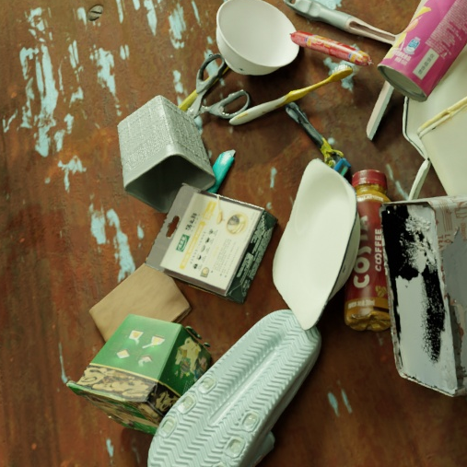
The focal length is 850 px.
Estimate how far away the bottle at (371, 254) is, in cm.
93.0
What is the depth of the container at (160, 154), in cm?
109.1
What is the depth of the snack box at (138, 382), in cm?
95.5
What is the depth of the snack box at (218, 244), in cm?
102.7
